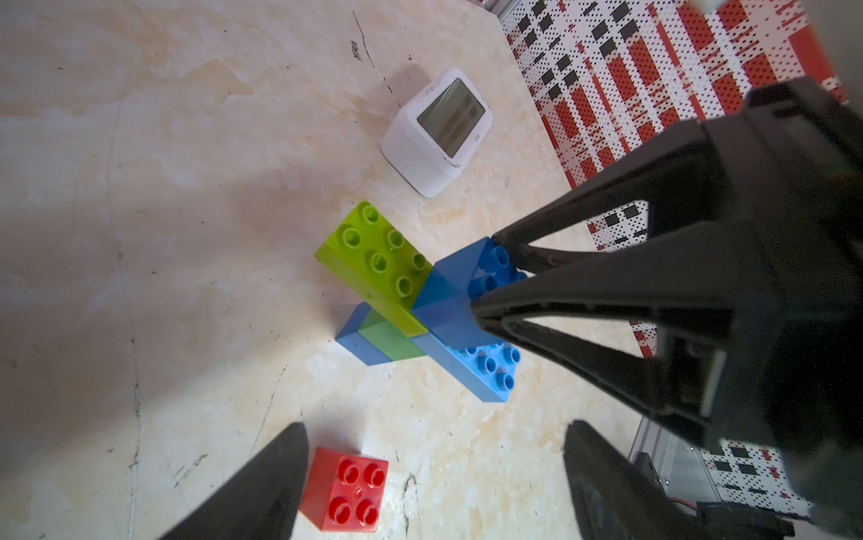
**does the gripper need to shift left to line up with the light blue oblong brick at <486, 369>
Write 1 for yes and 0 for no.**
0

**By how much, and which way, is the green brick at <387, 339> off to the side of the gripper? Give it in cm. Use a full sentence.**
Lining my fingers up with the green brick at <387, 339> takes a sideways move of 2.9 centimetres to the left.

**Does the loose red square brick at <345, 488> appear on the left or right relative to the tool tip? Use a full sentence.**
In the photo, the loose red square brick at <345, 488> is found to the left of the gripper.

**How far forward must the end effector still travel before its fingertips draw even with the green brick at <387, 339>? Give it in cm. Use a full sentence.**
Moving straight along its axis, the tool tip reaches the level of the green brick at <387, 339> after 8.2 centimetres.

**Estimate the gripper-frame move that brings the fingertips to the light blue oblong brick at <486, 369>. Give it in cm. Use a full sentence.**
In the end effector's own frame, reaching the light blue oblong brick at <486, 369> takes a move of 2.7 centimetres to the right, 3.0 centimetres down and 5.8 centimetres forward.

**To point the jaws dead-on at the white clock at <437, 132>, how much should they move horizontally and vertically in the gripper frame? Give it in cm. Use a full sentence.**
The alignment correction needed for the white clock at <437, 132> in the gripper's own frame is 0.2 centimetres to the right and 6.5 centimetres up.

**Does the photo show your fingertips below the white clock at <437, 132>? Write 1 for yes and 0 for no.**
1.

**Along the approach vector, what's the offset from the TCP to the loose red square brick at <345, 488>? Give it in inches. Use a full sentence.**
The approach depth from the fingertips to the loose red square brick at <345, 488> is about 1.2 inches.

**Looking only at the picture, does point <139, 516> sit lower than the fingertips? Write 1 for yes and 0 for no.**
1.

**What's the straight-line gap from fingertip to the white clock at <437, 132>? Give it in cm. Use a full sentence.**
The gap between the jaw tips and the white clock at <437, 132> is about 25.1 centimetres.

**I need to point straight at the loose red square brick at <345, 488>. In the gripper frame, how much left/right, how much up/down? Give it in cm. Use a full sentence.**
In the tool frame, pointing the fingers straight at the loose red square brick at <345, 488> calls for a shift of 4.8 centimetres to the left and 8.3 centimetres down.

